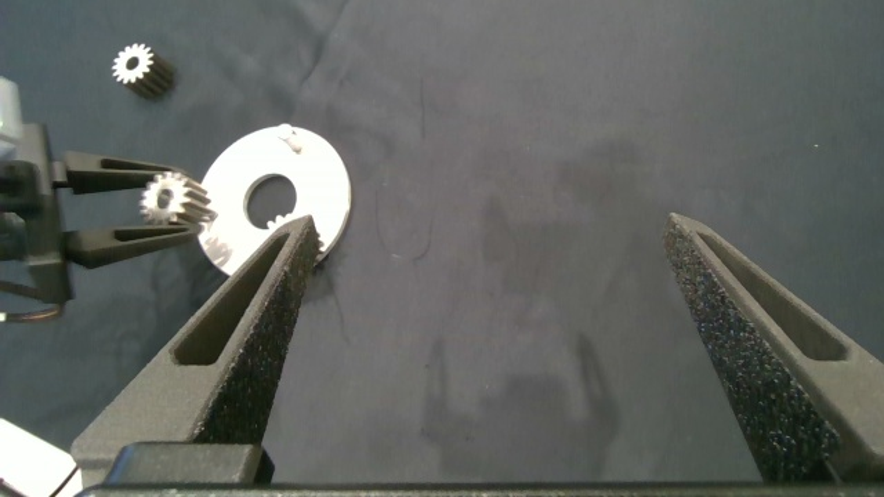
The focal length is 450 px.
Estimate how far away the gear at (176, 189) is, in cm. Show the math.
True span: about 3.8 cm
Endpoints: (176, 172), (178, 222)
Span in the image = sqrt((178 - 176)^2 + (222 - 172)^2) = 50 px
Distance from the camera = focal length * true span / span in the image = 450 * 3.8 / 50 = 34.2 cm
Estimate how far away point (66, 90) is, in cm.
45.9
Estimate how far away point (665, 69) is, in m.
0.36
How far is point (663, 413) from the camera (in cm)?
30.1
